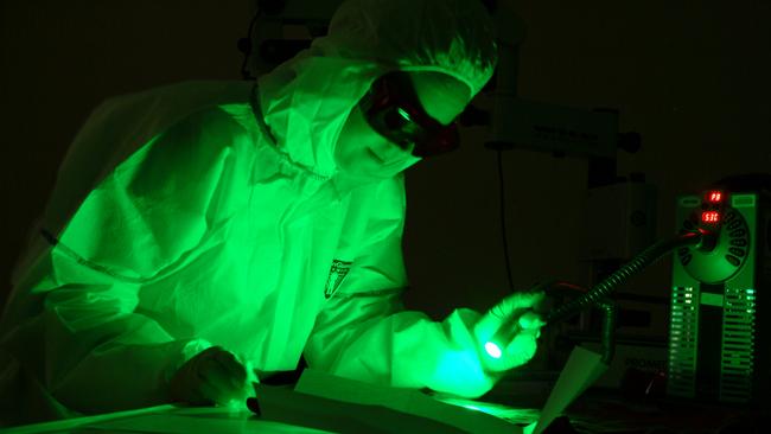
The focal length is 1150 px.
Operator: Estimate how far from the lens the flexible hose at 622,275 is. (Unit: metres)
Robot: 2.201 m
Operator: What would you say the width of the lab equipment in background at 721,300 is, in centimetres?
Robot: 18.5 cm
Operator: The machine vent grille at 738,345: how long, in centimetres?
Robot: 21.4 cm
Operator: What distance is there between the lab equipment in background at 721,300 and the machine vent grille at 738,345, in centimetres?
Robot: 9.2 cm
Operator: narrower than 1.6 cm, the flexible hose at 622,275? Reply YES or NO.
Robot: NO
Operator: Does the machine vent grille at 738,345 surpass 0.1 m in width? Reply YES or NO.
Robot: NO
